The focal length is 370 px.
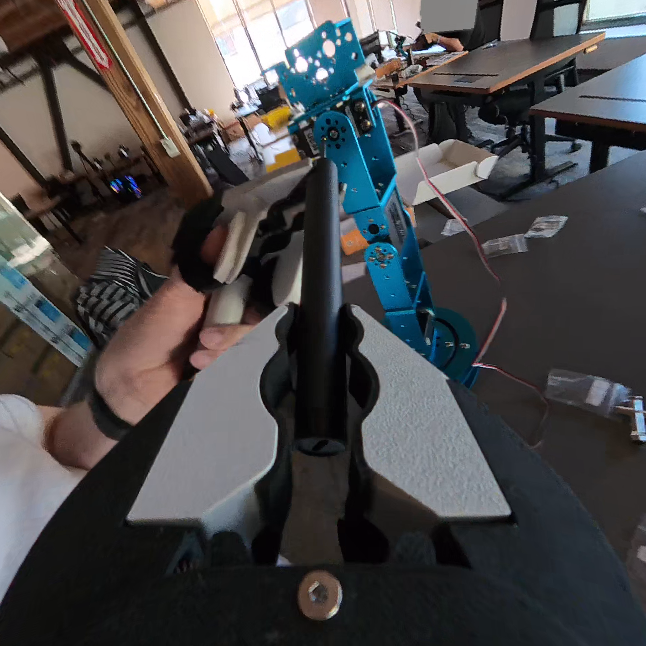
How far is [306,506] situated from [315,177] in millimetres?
307

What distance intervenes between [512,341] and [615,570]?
1.325ft

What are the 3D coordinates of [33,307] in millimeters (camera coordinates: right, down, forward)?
(-2305, -118, 2955)

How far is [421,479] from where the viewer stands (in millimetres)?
69

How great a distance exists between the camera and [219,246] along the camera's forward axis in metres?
0.218

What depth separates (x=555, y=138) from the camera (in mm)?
2923

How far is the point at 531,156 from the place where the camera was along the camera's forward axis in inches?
102.17

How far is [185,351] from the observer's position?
9.86 inches

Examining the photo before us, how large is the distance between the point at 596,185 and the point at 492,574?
28.12 inches

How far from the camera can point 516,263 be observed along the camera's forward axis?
0.516 meters

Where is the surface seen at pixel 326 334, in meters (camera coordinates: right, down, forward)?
(0.001, 0.004, 0.124)

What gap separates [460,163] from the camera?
60.66 inches

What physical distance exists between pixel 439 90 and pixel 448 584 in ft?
10.987

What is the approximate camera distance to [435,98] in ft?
9.762

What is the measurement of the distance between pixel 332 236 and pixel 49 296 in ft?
12.566

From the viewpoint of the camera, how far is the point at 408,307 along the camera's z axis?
0.300 meters

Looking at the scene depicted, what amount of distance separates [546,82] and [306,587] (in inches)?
129.46

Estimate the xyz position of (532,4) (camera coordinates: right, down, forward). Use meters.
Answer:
(2.353, -3.563, 4.267)
